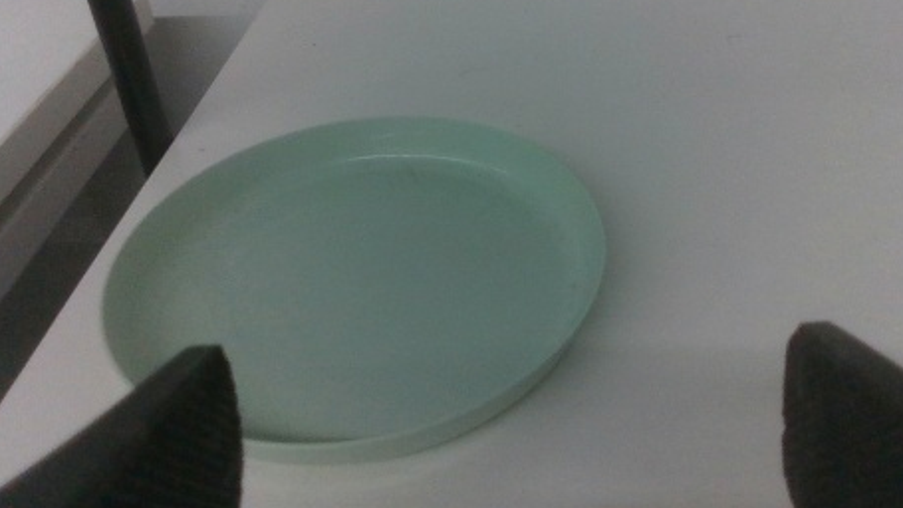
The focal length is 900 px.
How far is the mint green bowl near (378, 251) from the end of the gripper fingers? Use mm. Answer in JSON. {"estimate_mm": 254}
